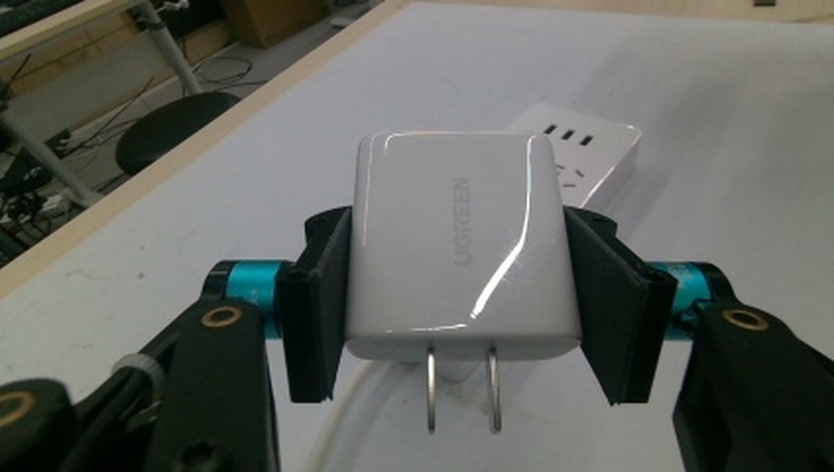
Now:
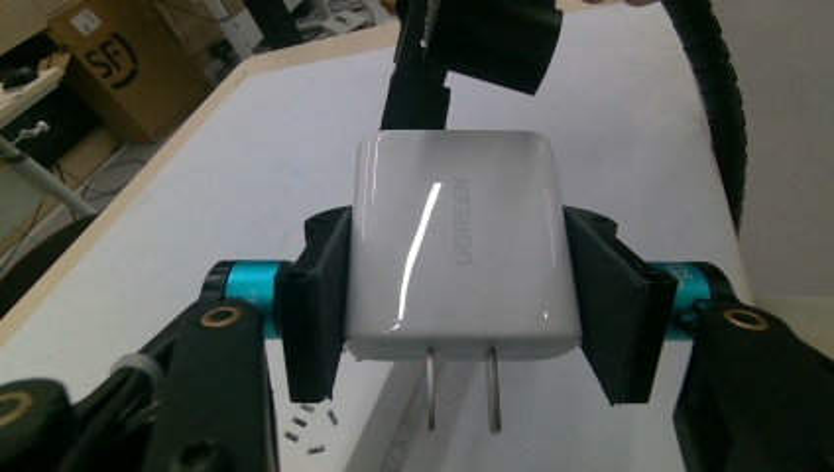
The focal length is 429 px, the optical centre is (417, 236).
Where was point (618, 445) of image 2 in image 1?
hidden
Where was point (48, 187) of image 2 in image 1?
[172, 59]
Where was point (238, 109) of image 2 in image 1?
[404, 28]
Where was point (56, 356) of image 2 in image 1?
[241, 177]
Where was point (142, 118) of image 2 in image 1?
[260, 22]
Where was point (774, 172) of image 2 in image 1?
out of view
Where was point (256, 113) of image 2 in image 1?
[422, 35]
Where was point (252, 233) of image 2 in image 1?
[416, 128]
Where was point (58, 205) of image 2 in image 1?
[172, 77]
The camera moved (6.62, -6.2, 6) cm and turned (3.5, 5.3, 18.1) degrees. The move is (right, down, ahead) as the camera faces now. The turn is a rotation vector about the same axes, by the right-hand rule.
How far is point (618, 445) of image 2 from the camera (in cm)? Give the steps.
Match in image 1: hidden, so can't triangulate
Depth ~ 16.7 cm
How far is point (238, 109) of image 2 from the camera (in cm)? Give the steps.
Match in image 1: (404, 28)
Lens distortion: small
Corrected for the turn = (404, 28) rotated by (-3.5, -5.3, -18.1) degrees = (306, 77)
Parallax in x = 306 - 238 = 68 px
Pixels from centre = 306 - 417 = -111 px
Depth = (focal length * move right - pixels from centre * move ahead) / parallax = (429 * 6.62 - (-111) * 6) / 68 = (2839.98 - (-666)) / 68 = 3505.98 / 68 = 51.6 cm
